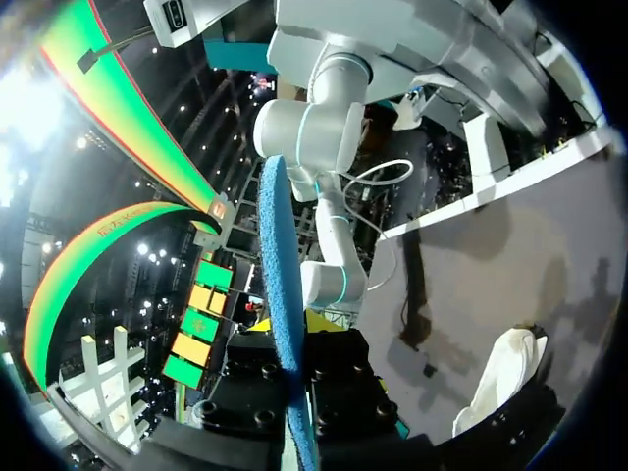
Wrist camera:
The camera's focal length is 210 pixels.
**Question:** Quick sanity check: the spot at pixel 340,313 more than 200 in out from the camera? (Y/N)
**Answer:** N

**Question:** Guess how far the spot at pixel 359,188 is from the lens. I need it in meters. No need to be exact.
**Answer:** I'd say 2.74 m.

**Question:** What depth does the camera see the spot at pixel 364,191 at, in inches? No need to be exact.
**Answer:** The spot at pixel 364,191 sits about 113 in away.

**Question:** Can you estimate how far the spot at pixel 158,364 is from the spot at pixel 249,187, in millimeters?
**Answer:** Close to 7352 mm.

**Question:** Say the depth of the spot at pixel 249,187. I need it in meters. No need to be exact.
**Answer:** Its depth is about 2.38 m.

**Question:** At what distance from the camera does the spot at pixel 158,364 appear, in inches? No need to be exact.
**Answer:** Around 192 in.

